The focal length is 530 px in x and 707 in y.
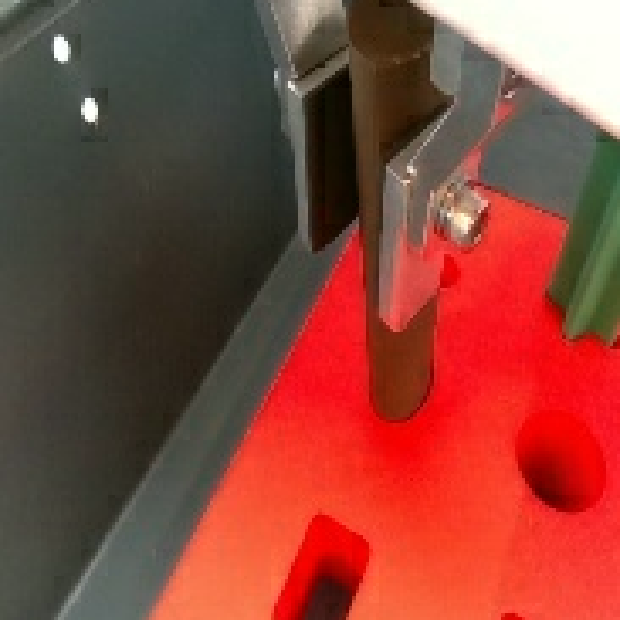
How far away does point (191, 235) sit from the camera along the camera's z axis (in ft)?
0.88

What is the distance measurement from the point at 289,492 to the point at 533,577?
9.2 centimetres

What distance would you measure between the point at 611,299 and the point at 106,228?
21.5cm

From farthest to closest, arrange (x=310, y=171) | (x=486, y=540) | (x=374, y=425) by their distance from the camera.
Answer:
(x=374, y=425) > (x=486, y=540) > (x=310, y=171)

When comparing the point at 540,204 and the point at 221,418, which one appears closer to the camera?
the point at 221,418

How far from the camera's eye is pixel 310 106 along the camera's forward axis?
13.1 centimetres

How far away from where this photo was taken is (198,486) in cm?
25.7

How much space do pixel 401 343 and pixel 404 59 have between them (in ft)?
0.26

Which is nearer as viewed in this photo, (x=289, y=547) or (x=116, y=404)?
(x=289, y=547)

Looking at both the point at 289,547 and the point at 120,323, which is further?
the point at 120,323

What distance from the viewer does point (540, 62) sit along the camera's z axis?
0.224ft

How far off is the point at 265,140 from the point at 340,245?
0.07 meters

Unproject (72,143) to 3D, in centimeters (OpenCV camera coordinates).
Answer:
(-9.1, -4.7, 21.1)

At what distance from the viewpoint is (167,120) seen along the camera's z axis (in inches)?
9.77

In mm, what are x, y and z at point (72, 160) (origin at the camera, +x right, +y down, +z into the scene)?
(-91, -43, 212)

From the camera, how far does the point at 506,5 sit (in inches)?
2.68

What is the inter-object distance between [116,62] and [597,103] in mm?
203

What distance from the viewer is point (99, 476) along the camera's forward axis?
23.7 cm

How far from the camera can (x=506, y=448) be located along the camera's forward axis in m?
0.21

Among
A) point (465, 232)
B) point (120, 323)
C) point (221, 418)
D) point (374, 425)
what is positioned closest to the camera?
point (465, 232)

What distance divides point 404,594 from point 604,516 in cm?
8.1

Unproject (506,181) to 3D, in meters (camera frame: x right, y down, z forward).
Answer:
(0.129, -0.063, 0.344)

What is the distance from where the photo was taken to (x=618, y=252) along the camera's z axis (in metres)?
0.20
